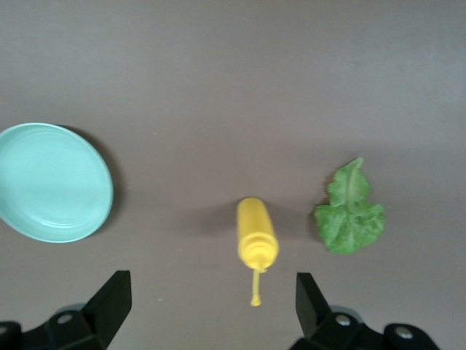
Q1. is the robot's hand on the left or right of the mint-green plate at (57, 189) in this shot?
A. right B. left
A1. A

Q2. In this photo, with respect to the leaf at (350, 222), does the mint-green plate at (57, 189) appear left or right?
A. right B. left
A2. B

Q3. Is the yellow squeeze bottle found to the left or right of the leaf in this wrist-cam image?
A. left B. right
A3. A

